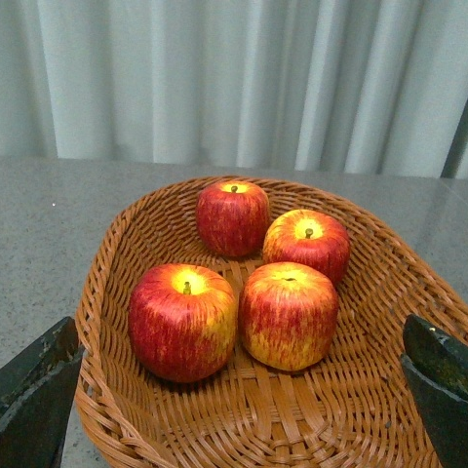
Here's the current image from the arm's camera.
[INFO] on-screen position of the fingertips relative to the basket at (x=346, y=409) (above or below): above
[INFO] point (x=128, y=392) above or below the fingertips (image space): below
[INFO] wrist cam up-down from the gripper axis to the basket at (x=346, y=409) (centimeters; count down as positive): 13.9
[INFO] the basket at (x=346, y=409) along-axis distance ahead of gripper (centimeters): 7.6
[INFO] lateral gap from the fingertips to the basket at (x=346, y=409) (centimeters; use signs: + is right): 8.2
